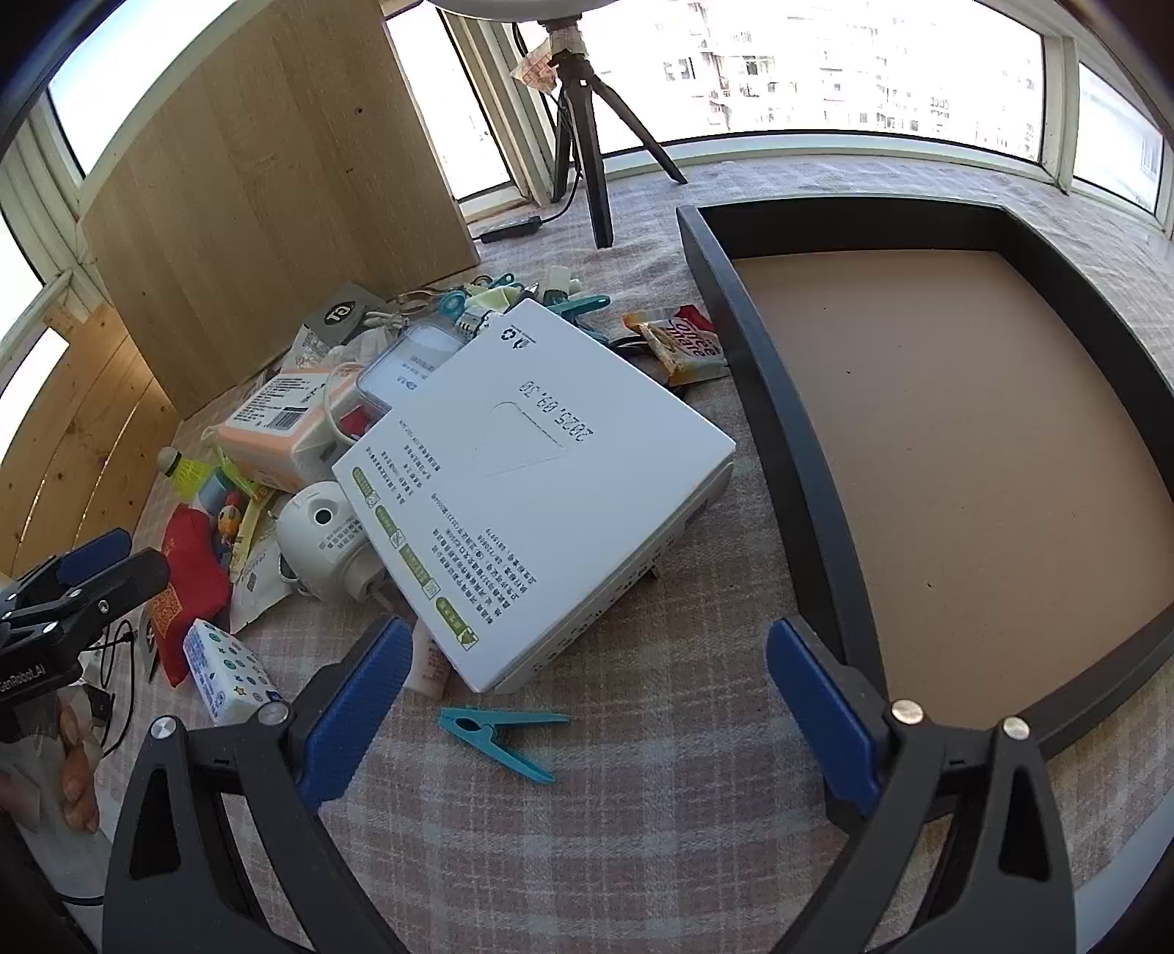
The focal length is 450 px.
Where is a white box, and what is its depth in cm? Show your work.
Position in the image: (536, 470)
Endpoints: (404, 596), (641, 371)
Size in pixels = √((641 − 404)² + (596 − 371)²) = 327 px
Real size ≈ 12.0 cm
Depth = focal length × real size ÷ size in pixels = 450 × 12.0 ÷ 327 = 16.5 cm
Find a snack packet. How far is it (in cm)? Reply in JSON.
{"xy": [687, 342], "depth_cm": 24.5}
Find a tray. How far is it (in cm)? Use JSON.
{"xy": [742, 309], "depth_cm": 19.2}
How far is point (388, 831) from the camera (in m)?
0.150
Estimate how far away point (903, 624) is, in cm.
14.4
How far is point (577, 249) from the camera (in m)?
0.361
